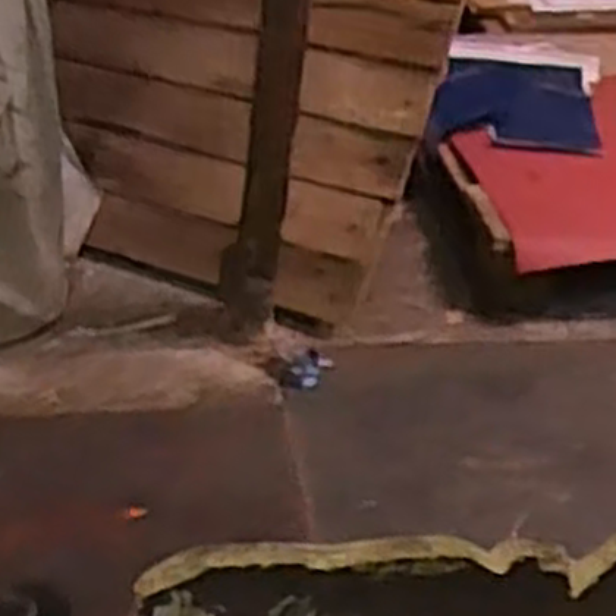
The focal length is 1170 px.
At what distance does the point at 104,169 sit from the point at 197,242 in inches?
7.07

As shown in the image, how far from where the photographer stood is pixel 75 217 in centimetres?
179.7

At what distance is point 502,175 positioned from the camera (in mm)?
1922

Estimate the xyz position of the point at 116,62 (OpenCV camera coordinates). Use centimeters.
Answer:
(-27.7, -35.3, 171.4)

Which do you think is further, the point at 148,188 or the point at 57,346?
the point at 148,188

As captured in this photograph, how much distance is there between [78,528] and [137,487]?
3.54 inches

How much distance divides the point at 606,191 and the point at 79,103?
82.7 cm

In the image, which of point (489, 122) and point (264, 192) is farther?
point (489, 122)

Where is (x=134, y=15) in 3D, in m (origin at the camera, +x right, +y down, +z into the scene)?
(-0.249, -0.415, 1.701)

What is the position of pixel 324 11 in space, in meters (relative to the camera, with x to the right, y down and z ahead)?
(0.019, -0.388, 1.599)

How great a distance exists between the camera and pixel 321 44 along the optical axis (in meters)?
1.63

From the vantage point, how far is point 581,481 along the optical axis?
1.43 metres

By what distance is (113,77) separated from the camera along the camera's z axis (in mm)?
1728

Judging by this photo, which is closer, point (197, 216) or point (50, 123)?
point (50, 123)

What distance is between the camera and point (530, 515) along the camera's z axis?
1396 mm

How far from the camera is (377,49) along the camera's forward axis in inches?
65.71

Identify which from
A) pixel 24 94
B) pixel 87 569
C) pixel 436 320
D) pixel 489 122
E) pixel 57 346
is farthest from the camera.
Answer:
pixel 489 122

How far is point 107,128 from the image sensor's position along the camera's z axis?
69.09 inches

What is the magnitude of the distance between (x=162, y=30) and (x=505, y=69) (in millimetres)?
838

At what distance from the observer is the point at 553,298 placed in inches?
71.90

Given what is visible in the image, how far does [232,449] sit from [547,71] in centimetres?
122.3

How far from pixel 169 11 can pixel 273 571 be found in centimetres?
120.7

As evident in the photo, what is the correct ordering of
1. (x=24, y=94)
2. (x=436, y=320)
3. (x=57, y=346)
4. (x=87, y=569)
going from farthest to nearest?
1. (x=436, y=320)
2. (x=57, y=346)
3. (x=24, y=94)
4. (x=87, y=569)
